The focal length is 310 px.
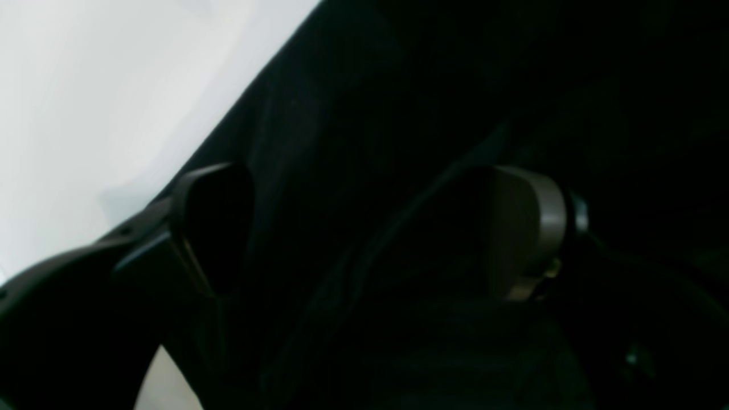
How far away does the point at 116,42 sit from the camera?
0.184m

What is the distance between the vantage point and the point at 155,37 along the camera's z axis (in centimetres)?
17.2

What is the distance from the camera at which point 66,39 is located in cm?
19.8

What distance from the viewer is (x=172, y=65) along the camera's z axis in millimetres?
176

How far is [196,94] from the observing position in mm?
177

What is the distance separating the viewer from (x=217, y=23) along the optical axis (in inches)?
6.12

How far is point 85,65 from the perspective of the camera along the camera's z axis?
0.201m

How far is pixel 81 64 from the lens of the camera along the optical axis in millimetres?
202

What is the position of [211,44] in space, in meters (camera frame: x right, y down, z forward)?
(-0.083, -0.086, 0.161)

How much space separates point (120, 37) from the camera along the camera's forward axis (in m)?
0.181
